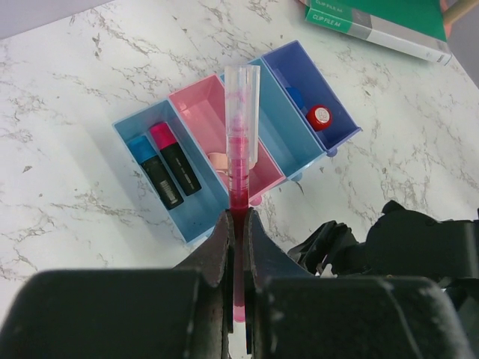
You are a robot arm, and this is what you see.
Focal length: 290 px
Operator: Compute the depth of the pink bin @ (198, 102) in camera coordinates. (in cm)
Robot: about 44.1 cm
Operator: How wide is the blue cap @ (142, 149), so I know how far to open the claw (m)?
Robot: about 0.025 m
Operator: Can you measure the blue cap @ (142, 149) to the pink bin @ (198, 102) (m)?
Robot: about 0.113 m
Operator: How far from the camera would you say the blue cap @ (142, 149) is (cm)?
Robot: about 39.0 cm
